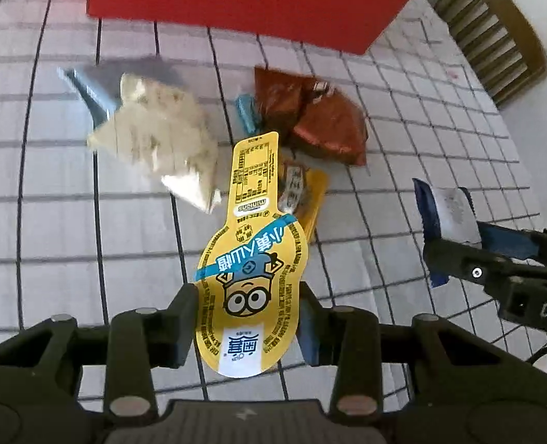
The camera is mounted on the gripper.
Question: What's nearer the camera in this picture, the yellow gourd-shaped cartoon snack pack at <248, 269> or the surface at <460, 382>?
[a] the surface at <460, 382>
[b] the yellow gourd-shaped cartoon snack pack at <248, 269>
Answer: a

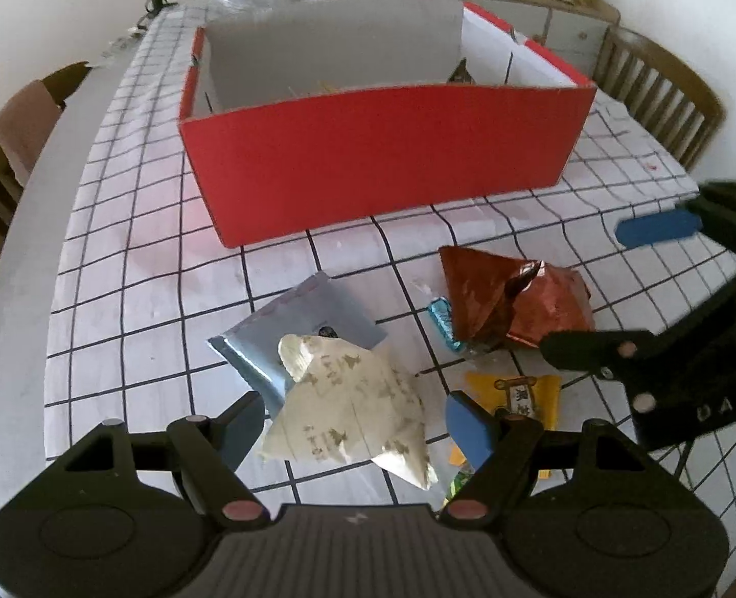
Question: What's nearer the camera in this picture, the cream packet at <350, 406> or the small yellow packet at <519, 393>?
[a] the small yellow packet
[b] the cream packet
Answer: b

